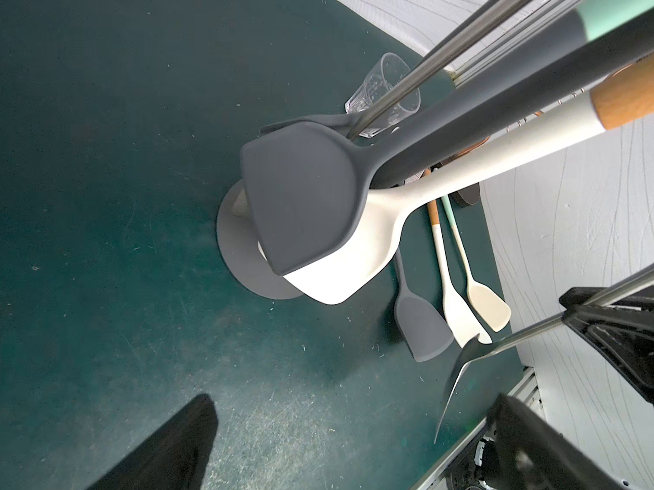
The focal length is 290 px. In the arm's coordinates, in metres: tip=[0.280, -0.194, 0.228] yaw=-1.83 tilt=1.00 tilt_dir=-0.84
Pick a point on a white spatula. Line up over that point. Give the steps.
White spatula: at (349, 275)
Going straight down, the gripper lands at: (195, 371)
Error right in the picture ≈ 0.064 m
Error up in the picture ≈ 0.067 m
Picture right, in the arm's axes = (cos(yaw), sin(yaw)) = (cos(-1.83), sin(-1.83)) = (-0.256, -0.967)
Picture up, in the arm's axes = (-sin(yaw), cos(yaw)) = (0.967, -0.256)
Move = error right × picture right + error up × picture up = 0.064 × (-0.256, -0.967) + 0.067 × (0.967, -0.256) = (0.048, -0.079) m
New position = tip + move = (0.280, -0.194) + (0.048, -0.079) = (0.328, -0.273) m
Length of the move = √(0.048² + (-0.079)²) = 0.092 m
Lined up to begin with (within 0.02 m)? 0.092 ≥ 0.02, so no
